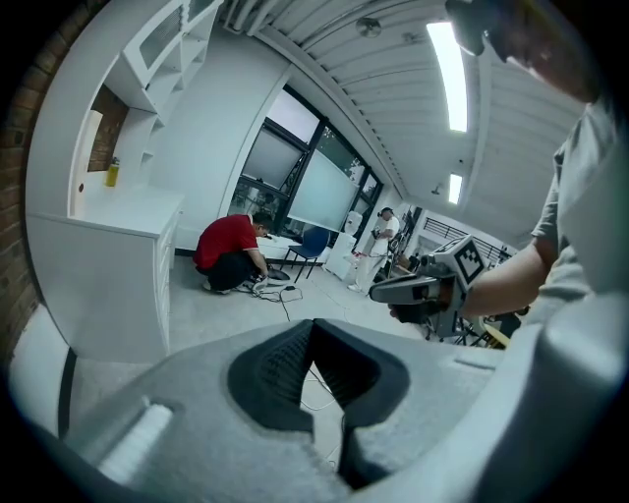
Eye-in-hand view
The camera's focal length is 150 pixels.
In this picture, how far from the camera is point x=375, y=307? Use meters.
Depth: 2.27 m.
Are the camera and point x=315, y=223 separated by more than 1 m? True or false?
True
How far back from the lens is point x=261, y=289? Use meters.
I'd estimate 1.51 m.
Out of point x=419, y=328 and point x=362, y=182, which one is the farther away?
Probably point x=362, y=182.
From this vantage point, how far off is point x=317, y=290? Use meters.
The depth is 2.08 m.
